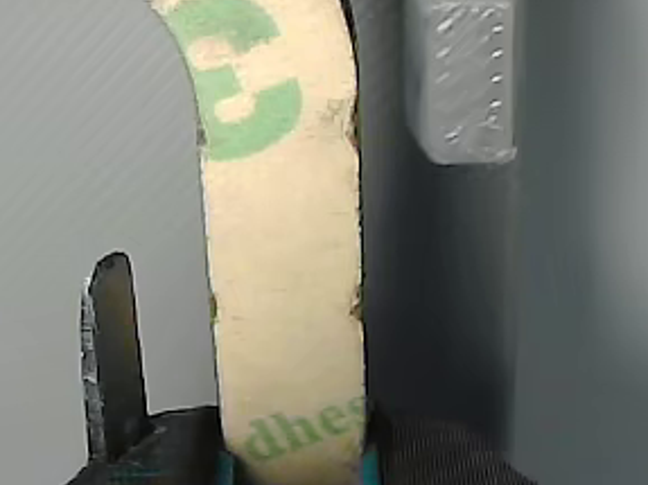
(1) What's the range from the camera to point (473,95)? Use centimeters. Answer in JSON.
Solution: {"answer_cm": 10.9}
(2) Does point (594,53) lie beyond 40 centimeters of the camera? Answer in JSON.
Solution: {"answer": false}
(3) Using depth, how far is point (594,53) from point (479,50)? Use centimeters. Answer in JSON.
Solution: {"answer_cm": 7.9}
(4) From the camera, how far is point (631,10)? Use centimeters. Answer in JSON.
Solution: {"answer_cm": 18.1}
